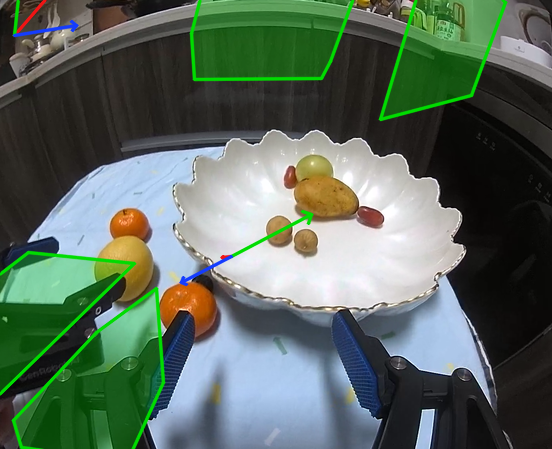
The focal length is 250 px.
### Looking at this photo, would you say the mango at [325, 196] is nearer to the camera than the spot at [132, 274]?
no

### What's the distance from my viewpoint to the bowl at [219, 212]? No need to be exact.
Its depth is about 26 cm.

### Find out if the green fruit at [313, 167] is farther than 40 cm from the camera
no

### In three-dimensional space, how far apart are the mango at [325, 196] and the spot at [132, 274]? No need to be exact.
Estimated: 21 cm.

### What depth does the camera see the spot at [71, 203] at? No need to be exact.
About 31 cm from the camera.

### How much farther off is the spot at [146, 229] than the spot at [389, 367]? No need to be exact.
The spot at [146, 229] sits 18 cm further back.

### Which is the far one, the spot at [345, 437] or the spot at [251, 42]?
The spot at [251, 42] is the more distant one.

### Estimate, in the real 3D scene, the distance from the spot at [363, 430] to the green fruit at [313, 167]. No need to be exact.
28 cm

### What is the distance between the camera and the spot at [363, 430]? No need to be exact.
12 cm.

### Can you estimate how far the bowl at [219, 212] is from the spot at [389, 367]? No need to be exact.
Around 23 cm.

